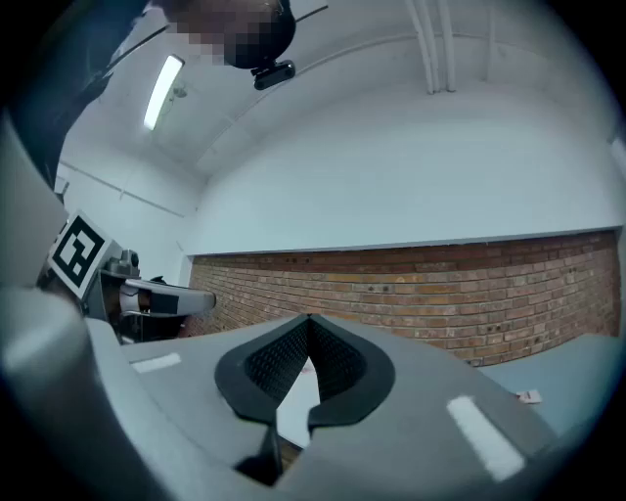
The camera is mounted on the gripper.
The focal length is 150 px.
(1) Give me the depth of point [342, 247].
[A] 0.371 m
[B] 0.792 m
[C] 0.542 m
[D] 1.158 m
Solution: B
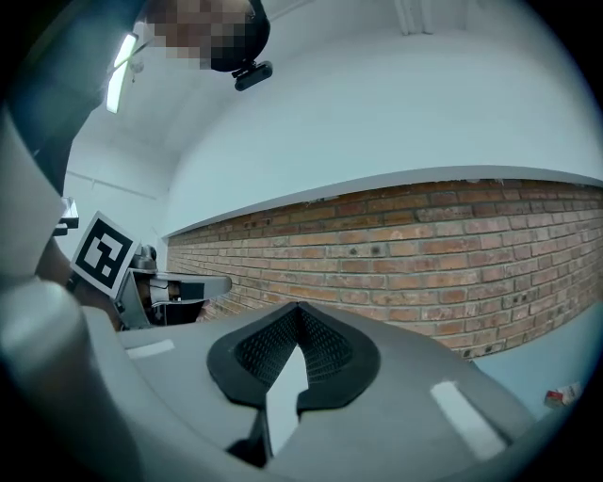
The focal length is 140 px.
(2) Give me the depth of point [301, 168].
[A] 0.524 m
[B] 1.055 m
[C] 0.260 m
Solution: A
